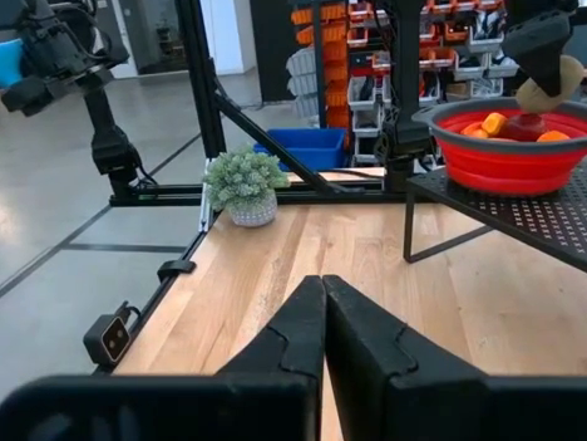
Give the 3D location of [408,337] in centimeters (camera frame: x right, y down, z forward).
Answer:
(2.0, 2.0, 7.0)

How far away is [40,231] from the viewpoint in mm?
2699

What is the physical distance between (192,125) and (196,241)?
3851mm

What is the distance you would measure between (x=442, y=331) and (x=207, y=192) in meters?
0.454

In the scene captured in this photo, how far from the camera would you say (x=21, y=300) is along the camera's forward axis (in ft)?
6.636

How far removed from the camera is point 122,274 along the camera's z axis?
2166 mm

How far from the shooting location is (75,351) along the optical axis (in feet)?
5.497

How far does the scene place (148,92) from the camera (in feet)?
18.591

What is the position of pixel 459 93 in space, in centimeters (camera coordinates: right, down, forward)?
(91.0, -69.5, 225.4)

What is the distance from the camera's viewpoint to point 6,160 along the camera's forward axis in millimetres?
4183

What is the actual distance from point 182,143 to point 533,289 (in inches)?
143.28

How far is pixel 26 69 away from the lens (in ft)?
1.656

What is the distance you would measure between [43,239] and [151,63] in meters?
4.143

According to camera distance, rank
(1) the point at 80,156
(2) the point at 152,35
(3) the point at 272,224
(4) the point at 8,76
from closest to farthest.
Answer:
(4) the point at 8,76
(3) the point at 272,224
(1) the point at 80,156
(2) the point at 152,35

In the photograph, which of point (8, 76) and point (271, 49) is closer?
point (8, 76)

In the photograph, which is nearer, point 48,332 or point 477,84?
point 48,332

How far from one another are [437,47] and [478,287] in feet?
6.494

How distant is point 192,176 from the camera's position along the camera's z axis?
3181 mm

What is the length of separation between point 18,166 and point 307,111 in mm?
3060

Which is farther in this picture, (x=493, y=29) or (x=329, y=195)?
(x=493, y=29)

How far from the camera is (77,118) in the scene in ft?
17.183

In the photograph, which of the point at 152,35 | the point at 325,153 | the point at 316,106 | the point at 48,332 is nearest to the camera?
the point at 48,332

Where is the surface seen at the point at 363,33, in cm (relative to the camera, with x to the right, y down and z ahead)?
(37.8, -102.0, 222.8)
